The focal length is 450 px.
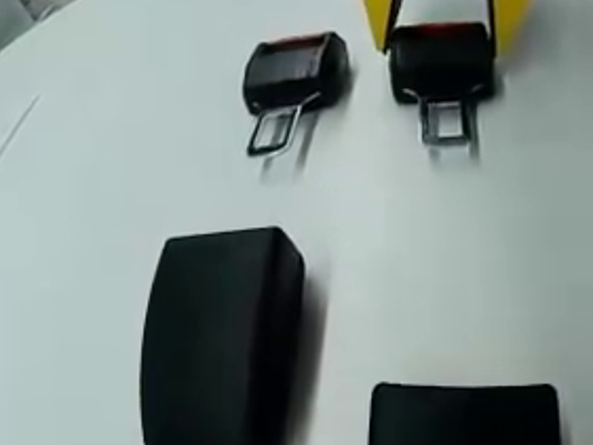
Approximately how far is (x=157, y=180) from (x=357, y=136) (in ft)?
0.361

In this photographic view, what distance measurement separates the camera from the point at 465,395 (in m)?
0.097

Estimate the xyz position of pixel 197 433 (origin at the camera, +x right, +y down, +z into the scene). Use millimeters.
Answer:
(-35, 62, 127)

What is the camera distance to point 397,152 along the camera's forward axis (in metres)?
0.196

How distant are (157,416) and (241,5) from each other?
33.2 cm

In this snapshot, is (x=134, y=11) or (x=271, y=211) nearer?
(x=271, y=211)

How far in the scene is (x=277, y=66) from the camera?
22.8 cm

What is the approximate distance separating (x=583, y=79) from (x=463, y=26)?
72 mm

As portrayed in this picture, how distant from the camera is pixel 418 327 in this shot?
146 mm

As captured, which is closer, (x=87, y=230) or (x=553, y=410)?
(x=553, y=410)

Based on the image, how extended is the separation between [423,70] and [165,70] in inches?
8.01

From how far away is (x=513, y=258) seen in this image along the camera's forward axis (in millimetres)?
150

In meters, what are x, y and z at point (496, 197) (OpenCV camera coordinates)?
(0.080, -0.012, 0.167)

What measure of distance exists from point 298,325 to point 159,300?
5.2 centimetres

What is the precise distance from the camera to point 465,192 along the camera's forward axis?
17.3 centimetres

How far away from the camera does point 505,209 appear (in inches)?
6.40

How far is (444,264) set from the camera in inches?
6.16

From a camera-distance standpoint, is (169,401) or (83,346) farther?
(83,346)

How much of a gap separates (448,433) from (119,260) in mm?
177

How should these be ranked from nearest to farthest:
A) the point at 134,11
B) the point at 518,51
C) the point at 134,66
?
the point at 518,51, the point at 134,66, the point at 134,11

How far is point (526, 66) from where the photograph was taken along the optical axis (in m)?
0.214

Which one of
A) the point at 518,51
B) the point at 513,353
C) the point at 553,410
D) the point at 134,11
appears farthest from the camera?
the point at 134,11

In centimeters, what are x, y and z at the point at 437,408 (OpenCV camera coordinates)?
(3.3, 4.5, 9.7)
